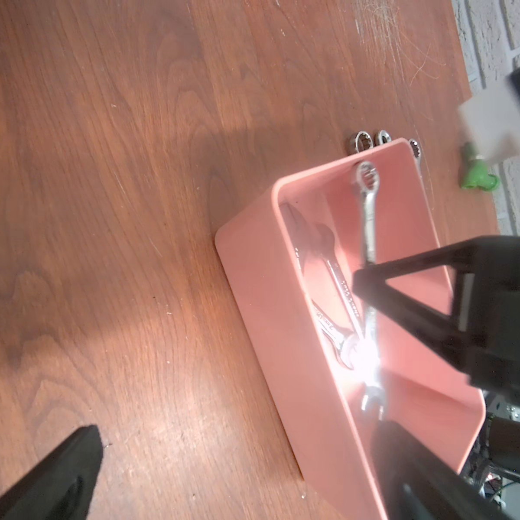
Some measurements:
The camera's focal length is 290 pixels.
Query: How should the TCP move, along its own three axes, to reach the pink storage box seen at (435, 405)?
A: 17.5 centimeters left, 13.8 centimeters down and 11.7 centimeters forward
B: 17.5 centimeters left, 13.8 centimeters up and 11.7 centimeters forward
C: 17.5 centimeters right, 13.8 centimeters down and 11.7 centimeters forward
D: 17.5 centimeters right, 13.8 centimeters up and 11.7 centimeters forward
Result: C
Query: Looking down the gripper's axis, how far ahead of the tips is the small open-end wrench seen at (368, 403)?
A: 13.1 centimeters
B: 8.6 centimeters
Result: A
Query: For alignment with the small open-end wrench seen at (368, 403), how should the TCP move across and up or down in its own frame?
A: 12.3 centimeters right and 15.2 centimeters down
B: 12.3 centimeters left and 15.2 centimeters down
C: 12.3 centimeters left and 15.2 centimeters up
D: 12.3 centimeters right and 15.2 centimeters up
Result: A
